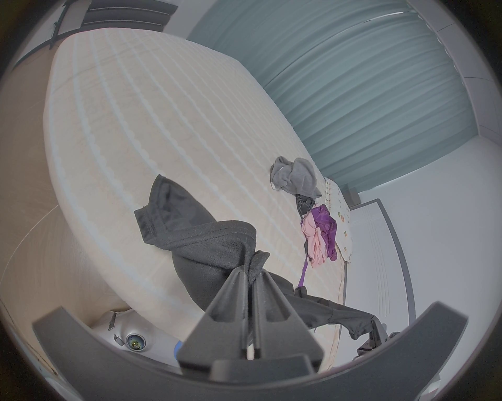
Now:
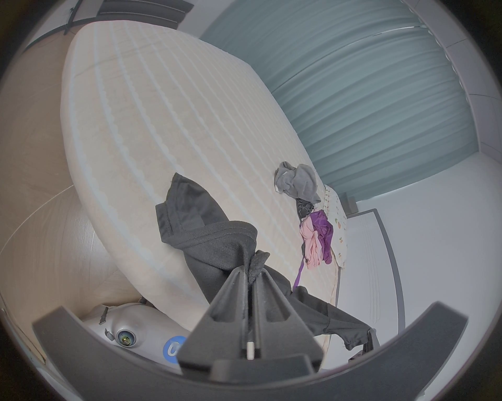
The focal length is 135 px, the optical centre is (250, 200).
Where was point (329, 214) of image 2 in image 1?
[332, 208]
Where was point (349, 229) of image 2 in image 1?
[352, 221]
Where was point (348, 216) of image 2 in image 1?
[351, 208]
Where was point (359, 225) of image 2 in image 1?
[363, 217]
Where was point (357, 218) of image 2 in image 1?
[360, 209]
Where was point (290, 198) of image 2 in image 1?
[289, 195]
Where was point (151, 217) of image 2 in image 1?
[132, 230]
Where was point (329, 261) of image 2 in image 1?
[334, 258]
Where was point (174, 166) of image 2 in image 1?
[155, 171]
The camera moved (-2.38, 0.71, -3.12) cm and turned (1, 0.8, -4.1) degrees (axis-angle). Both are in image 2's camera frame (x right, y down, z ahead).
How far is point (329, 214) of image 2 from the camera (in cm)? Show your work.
Same point in image 1: (332, 208)
Lens distortion: too large to triangulate
Depth: about 89.4 cm
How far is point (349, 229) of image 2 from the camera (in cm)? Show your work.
Same point in image 1: (352, 221)
Lens distortion: too large to triangulate
Depth: about 115.3 cm
